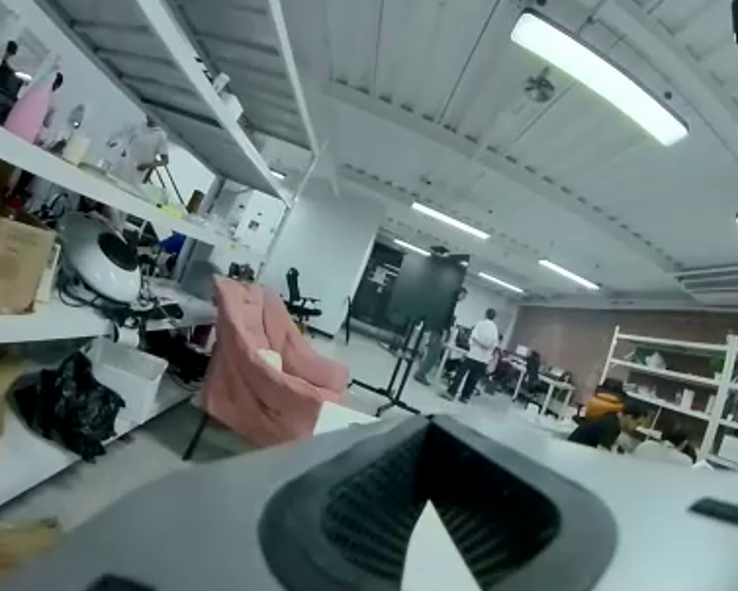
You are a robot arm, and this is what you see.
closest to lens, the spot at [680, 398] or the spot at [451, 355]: the spot at [680, 398]
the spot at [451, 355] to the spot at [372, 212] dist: 2.85 m
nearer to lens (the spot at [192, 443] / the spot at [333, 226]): the spot at [192, 443]
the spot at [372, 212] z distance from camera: 5.12 m
